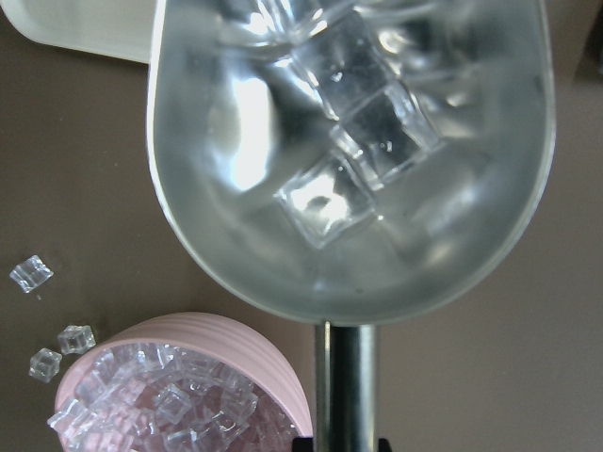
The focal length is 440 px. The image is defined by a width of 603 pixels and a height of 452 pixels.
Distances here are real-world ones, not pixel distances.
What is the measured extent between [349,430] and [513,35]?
0.683 ft

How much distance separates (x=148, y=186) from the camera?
0.35 metres

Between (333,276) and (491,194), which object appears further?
(491,194)

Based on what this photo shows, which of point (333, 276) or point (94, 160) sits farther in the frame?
point (94, 160)

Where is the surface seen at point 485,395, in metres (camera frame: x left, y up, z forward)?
(-0.152, -0.142, 0.362)

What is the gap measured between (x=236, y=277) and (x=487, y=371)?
29.6 cm

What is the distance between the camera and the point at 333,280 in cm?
13.7

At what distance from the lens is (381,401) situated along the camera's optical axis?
38.4cm

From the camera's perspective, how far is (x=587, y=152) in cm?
28.4

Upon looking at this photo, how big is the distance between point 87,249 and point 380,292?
13.07 inches

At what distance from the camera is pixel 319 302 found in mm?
131

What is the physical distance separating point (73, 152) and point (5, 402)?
0.32 meters

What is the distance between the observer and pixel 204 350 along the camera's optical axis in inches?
11.08

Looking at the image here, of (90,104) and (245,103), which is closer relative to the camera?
(245,103)

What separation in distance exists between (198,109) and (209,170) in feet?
0.07

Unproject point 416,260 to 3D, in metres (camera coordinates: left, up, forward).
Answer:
(-0.038, -0.012, 0.146)

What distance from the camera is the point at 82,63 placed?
329 millimetres

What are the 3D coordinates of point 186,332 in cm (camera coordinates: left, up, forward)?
(8.0, -7.4, 29.9)

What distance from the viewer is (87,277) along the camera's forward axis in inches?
15.69

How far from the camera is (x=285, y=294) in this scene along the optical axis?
13.4 centimetres

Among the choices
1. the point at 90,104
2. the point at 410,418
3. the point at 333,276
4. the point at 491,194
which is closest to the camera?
the point at 333,276

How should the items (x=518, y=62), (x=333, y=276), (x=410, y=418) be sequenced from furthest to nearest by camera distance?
(x=410, y=418) → (x=518, y=62) → (x=333, y=276)

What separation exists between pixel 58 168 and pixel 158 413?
223mm
